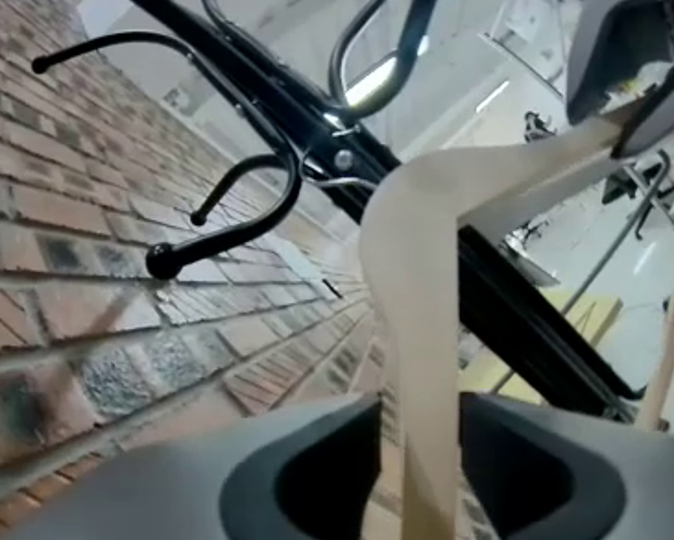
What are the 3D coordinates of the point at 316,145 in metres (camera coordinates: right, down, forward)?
(-0.015, -0.080, 0.174)

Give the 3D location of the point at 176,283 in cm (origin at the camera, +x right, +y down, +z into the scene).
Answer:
(-19.3, 1.7, 33.0)

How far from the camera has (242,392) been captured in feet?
0.875

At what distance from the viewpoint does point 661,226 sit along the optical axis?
1192 millimetres

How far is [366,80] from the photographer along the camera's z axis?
5.904 ft

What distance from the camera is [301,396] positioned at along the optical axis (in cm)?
33.3

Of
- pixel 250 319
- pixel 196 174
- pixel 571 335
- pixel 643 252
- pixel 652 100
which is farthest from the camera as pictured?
pixel 643 252

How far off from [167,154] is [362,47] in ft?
7.006

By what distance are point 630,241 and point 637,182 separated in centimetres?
76.7

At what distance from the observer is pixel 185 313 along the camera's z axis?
30.1 centimetres

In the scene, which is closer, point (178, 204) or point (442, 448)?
point (442, 448)

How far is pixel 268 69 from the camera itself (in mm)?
187

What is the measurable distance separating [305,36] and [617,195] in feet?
8.691

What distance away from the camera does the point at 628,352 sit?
1.002 metres

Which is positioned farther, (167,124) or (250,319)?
(167,124)

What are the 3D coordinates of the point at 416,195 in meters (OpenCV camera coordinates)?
(0.034, -0.034, 0.118)

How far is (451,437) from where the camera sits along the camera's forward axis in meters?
0.097

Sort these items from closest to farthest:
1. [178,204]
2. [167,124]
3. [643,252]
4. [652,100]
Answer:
[652,100] → [178,204] → [167,124] → [643,252]

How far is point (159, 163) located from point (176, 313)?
455 millimetres

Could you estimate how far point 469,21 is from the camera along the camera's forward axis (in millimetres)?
2286

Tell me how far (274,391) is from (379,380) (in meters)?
0.330

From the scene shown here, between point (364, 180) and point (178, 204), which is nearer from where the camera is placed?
point (364, 180)

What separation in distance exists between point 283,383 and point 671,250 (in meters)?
2.389
